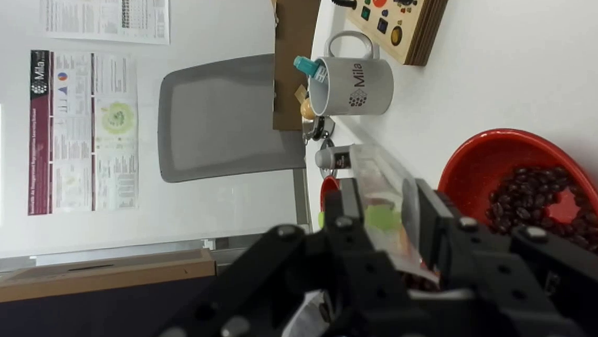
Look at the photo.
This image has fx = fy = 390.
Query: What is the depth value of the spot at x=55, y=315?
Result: ~32.0 inches
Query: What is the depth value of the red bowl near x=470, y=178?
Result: ~13.7 inches
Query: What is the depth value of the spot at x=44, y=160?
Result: ~84.4 inches
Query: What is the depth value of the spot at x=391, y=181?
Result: ~6.6 inches
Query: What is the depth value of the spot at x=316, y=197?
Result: ~35.1 inches
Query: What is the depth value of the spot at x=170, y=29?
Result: ~95.7 inches
